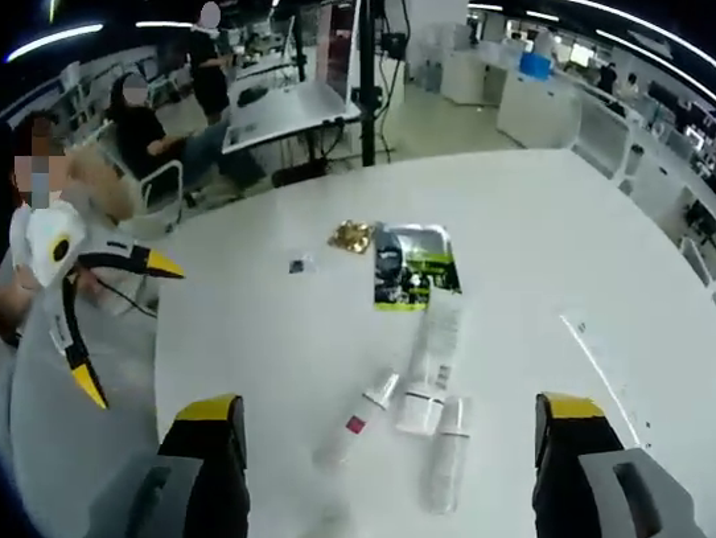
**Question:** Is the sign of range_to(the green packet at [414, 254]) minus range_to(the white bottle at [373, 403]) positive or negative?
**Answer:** positive

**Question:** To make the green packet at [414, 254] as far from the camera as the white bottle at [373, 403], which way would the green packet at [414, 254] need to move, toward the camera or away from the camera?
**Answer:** toward the camera

